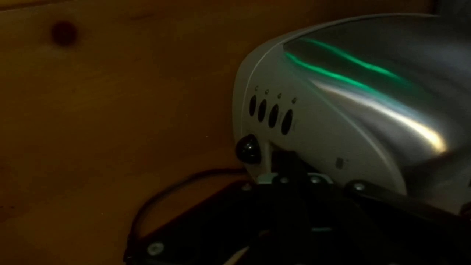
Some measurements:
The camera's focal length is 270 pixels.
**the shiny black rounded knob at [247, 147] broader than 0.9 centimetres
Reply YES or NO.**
YES

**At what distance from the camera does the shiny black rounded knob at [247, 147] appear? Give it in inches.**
Estimated at 8.3 inches.

